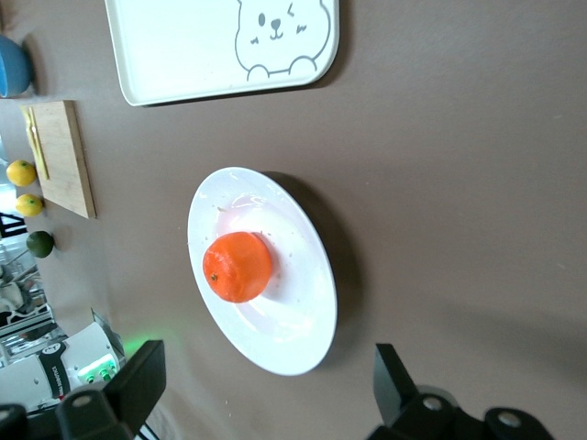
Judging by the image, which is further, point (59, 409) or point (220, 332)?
point (220, 332)

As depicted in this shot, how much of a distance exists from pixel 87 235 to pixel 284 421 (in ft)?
2.118

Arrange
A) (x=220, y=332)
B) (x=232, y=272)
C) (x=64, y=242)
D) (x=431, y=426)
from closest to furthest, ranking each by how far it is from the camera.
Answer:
1. (x=431, y=426)
2. (x=232, y=272)
3. (x=220, y=332)
4. (x=64, y=242)

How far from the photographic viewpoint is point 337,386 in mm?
373

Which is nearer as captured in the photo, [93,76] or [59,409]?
[59,409]

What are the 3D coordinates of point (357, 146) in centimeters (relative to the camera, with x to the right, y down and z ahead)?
(5.0, -6.1, 28.7)

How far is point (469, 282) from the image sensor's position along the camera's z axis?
253mm

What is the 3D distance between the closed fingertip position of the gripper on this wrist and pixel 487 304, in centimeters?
16.8

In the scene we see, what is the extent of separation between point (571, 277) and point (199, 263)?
1.224 ft

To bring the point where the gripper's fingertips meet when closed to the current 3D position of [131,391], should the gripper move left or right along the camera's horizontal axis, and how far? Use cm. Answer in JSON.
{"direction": "left", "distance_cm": 4.4}

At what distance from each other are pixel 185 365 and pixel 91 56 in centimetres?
54.8

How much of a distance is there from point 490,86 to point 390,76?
6.8cm

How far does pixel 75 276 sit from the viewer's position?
101.0 centimetres

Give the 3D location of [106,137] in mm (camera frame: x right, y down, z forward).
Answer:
(-330, -148, 616)

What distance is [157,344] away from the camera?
0.144 metres

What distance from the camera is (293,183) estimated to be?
0.345m

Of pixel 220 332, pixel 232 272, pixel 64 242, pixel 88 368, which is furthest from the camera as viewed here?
pixel 64 242

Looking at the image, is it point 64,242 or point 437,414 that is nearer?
point 437,414

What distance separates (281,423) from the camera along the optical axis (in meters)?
0.464

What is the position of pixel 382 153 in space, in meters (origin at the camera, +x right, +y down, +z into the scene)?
(0.067, -0.053, 0.274)

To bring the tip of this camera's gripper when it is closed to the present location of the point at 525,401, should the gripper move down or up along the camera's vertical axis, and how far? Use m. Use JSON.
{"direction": "down", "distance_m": 0.066}

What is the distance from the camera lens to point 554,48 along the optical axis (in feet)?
0.625

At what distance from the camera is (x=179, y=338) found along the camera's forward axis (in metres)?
0.617

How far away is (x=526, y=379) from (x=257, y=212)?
270 mm

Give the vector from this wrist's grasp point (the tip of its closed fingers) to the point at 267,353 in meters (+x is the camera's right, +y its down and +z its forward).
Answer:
(-0.021, 0.089, 0.236)

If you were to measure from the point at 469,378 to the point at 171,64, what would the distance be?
0.448 m

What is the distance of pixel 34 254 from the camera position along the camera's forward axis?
1.058 meters
